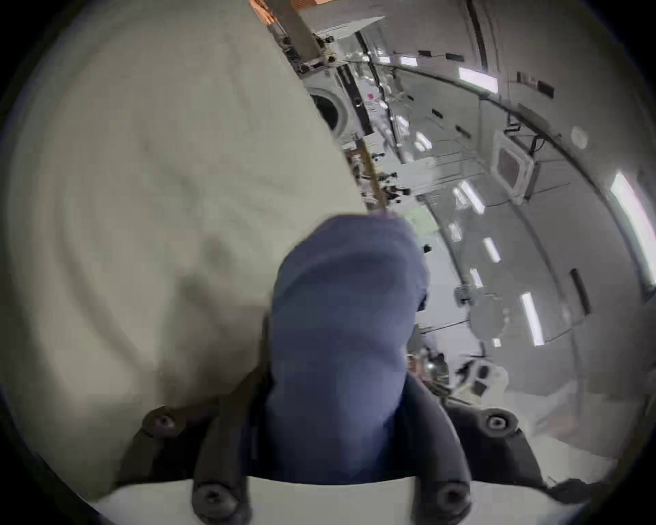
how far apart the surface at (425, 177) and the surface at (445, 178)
0.85m
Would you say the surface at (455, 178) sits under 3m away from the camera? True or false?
False
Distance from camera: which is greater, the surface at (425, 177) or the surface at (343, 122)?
The surface at (425, 177)
